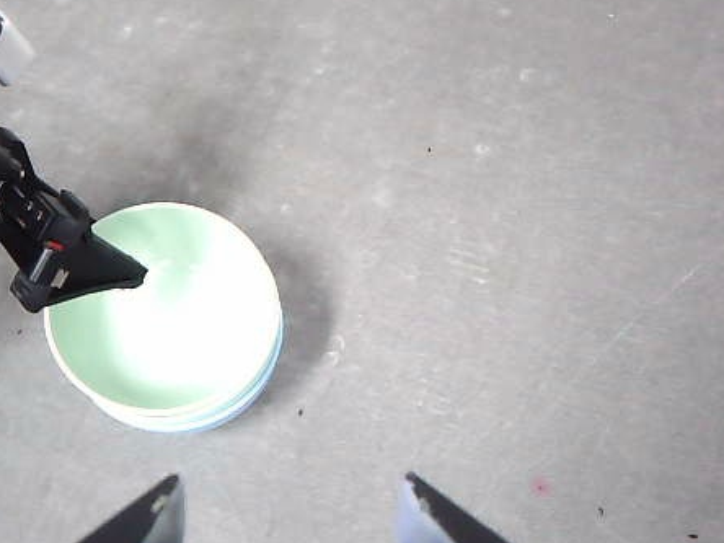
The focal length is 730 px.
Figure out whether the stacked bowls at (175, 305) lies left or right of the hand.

The answer is left.

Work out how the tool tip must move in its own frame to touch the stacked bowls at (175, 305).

Go 0.080 m to the left, 0.079 m down and 0.362 m forward.

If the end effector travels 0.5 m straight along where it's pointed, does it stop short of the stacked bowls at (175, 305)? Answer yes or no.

no

